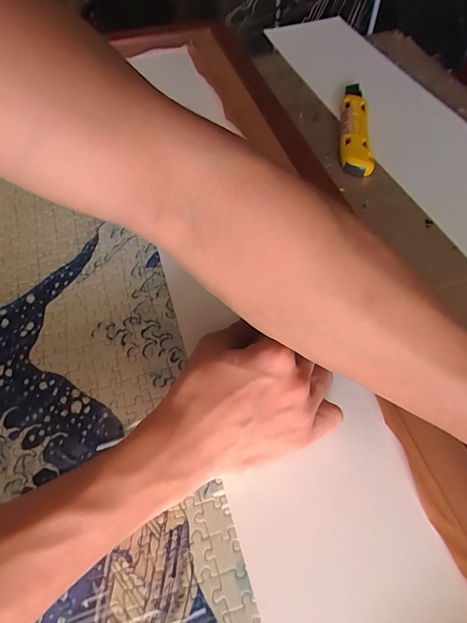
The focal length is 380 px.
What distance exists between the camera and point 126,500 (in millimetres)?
193

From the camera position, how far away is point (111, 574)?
220 millimetres

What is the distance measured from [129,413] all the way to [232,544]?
10.8cm

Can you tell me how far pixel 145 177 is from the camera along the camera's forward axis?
148 mm

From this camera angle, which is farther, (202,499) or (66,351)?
(66,351)

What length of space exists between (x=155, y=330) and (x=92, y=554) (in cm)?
15.6

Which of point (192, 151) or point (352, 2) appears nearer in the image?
point (192, 151)

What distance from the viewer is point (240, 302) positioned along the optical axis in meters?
0.183

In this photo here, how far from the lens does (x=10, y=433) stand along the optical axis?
0.262 metres

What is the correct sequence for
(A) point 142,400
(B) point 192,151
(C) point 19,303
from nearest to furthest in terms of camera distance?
(B) point 192,151 < (A) point 142,400 < (C) point 19,303

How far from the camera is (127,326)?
305 mm

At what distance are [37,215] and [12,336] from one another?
13.8 centimetres

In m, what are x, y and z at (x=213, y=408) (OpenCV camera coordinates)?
(-0.011, 0.055, 0.213)

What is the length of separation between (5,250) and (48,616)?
0.286 metres

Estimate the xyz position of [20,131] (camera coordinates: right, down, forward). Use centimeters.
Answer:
(-7.3, -6.2, 12.9)

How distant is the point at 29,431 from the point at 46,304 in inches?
4.19

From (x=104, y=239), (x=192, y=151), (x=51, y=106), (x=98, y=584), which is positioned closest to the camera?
(x=51, y=106)

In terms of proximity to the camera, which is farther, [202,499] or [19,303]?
[19,303]

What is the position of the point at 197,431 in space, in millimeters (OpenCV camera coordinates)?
(-20, 67, 209)

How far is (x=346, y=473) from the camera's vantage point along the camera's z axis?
242mm

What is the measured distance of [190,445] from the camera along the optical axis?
0.208 m

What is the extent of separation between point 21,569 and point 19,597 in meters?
0.011

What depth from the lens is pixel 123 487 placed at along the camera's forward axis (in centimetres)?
19.3
